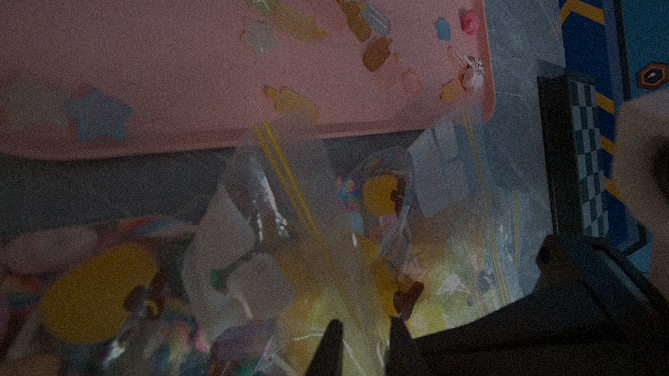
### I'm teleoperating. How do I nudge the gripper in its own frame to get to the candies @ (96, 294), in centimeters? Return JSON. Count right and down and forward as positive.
{"right_cm": -8.5, "down_cm": -2.1, "forward_cm": -0.2}

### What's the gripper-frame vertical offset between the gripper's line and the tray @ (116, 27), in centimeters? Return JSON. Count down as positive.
{"down_cm": -9.1}

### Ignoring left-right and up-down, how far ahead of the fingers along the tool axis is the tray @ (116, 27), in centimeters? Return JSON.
{"value_cm": 7.8}

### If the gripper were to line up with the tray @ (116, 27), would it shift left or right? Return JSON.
{"value": "left"}

